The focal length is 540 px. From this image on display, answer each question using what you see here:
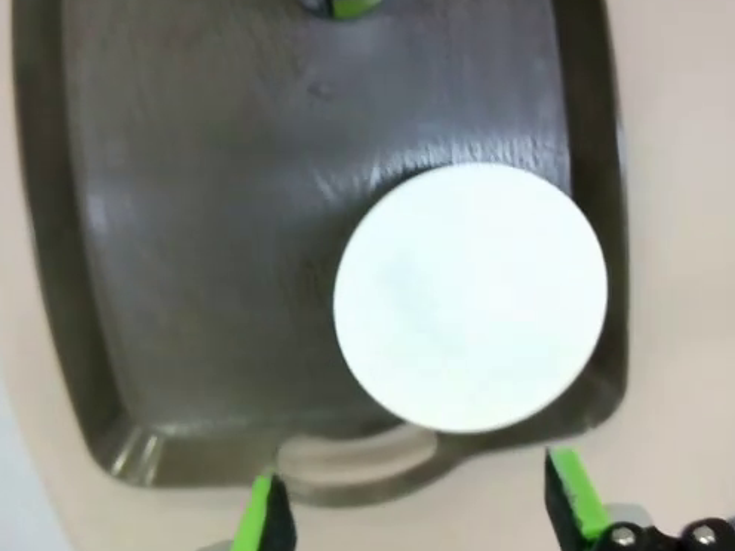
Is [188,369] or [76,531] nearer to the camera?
[188,369]

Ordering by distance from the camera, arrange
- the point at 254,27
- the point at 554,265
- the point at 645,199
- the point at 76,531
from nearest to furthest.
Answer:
1. the point at 554,265
2. the point at 254,27
3. the point at 645,199
4. the point at 76,531

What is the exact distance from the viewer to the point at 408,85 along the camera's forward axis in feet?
0.787

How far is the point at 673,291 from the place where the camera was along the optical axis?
270 millimetres

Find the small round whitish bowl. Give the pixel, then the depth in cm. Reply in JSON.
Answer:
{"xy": [469, 299], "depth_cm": 21.1}

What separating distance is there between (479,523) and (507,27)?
0.277 metres

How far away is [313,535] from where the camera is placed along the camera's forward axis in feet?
0.965

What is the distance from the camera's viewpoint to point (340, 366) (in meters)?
0.269

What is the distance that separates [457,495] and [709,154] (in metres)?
0.243

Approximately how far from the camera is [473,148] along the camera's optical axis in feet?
0.811

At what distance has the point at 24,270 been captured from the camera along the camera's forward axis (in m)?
0.255

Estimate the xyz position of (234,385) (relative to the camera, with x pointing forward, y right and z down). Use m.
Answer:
(0.270, -0.069, 0.057)

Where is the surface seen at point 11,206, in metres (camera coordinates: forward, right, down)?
(0.247, -0.195, -0.037)

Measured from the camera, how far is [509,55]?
23.8 cm

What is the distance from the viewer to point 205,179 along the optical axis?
24.6 cm

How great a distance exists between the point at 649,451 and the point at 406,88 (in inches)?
10.17

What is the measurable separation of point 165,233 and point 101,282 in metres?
0.045

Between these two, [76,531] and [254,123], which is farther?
[76,531]
